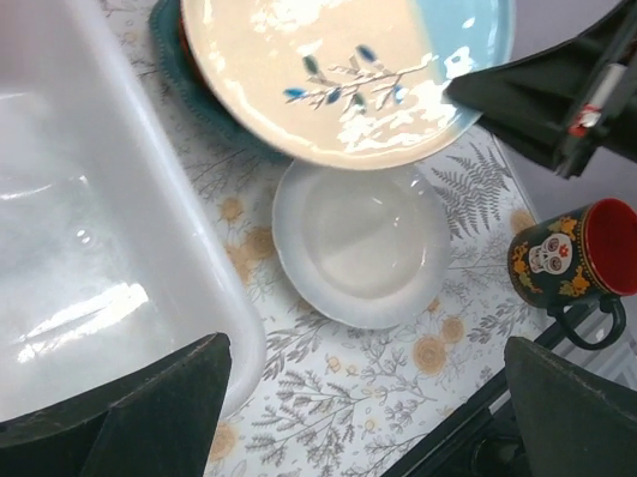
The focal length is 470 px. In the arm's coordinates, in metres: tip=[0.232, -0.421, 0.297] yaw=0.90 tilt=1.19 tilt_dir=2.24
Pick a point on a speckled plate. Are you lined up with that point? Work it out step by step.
Speckled plate: at (338, 82)
Spot straight below the gripper: (243, 375)
Gap right in the picture ≈ 0.031 m
Gap up in the picture ≈ 0.175 m
Picture right, in the arm's axes = (cos(yaw), sin(yaw)) = (cos(0.90), sin(0.90)) = (0.622, 0.783)
Picture up, in the arm's axes = (-sin(yaw), cos(yaw)) = (-0.783, 0.622)
Move = gap right * picture right + gap up * picture up = 0.031 * (0.622, 0.783) + 0.175 * (-0.783, 0.622) = (-0.118, 0.133) m
Target = tip + move = (0.232, -0.421) + (-0.118, 0.133) = (0.114, -0.288) m
Distance to move = sqrt((-0.118)^2 + 0.133^2) = 0.178 m
Lined up (within 0.02 m)? 0.178 >= 0.02, so no
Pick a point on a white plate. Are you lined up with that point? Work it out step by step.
White plate: at (360, 237)
Spot straight below the gripper: (243, 375)
Gap right in the picture ≈ 0.131 m
Gap up in the picture ≈ 0.145 m
Picture right, in the arm's axes = (cos(yaw), sin(yaw)) = (cos(0.90), sin(0.90)) = (0.622, 0.783)
Picture up, in the arm's axes = (-sin(yaw), cos(yaw)) = (-0.783, 0.622)
Move = gap right * picture right + gap up * picture up = 0.131 * (0.622, 0.783) + 0.145 * (-0.783, 0.622) = (-0.032, 0.193) m
Target = tip + move = (0.232, -0.421) + (-0.032, 0.193) = (0.200, -0.228) m
Distance to move = sqrt((-0.032)^2 + 0.193^2) = 0.196 m
Lined up (within 0.02 m)? 0.196 >= 0.02, so no
